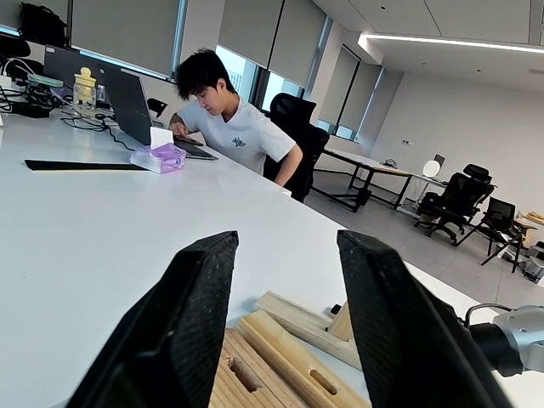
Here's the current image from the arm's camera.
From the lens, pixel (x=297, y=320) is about 13.3 in away.
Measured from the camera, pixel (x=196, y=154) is 38.1 in away.
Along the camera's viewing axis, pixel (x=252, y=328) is 11.3 in out.
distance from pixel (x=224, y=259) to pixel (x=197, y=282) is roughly 0.8 in
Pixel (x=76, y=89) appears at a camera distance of 37.3 in.
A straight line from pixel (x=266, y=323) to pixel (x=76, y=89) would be 45.3 in long.
